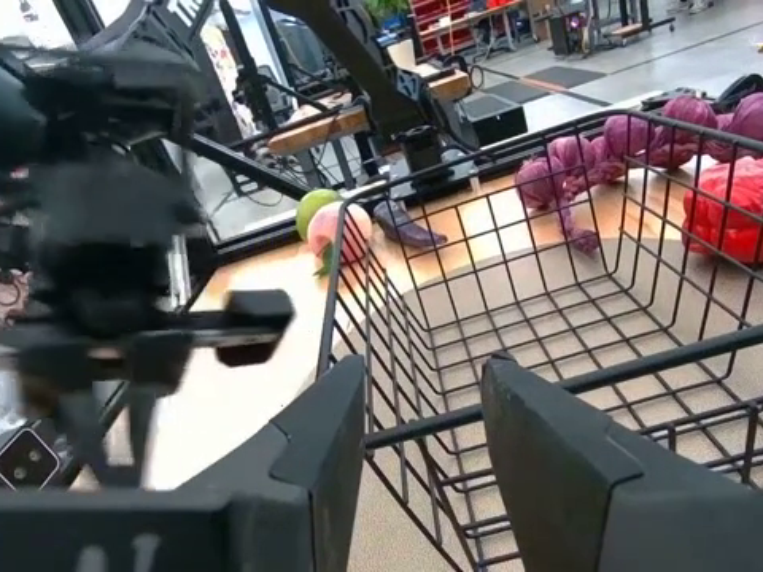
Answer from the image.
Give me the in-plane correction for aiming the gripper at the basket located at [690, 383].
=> Right: 0.169 m / down: 0.101 m
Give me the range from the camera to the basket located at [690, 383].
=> Approx. 0.293 m
